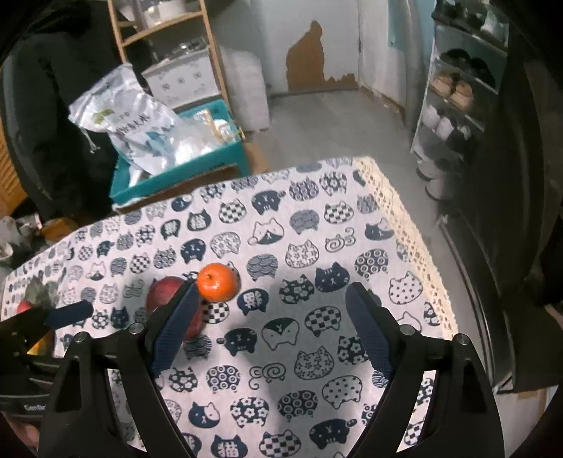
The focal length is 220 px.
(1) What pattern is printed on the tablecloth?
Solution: Dark and light cartoon cats
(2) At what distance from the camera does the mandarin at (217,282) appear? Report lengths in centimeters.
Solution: about 22.7 cm
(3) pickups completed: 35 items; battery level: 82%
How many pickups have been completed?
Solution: 35 items have been picked up.
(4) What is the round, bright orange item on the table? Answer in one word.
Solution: Mandarin
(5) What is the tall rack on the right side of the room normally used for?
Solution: Storing shoes
